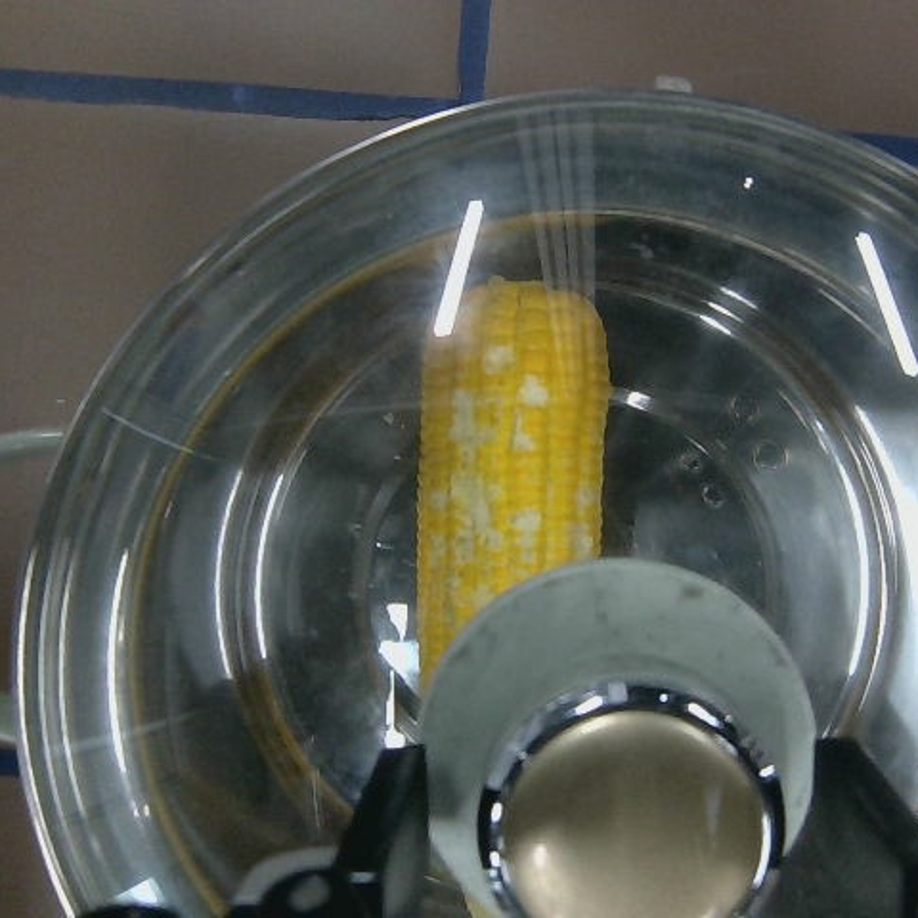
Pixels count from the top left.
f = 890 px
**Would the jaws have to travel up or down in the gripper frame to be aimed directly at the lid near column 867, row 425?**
Up

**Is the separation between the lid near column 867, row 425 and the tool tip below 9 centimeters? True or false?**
False

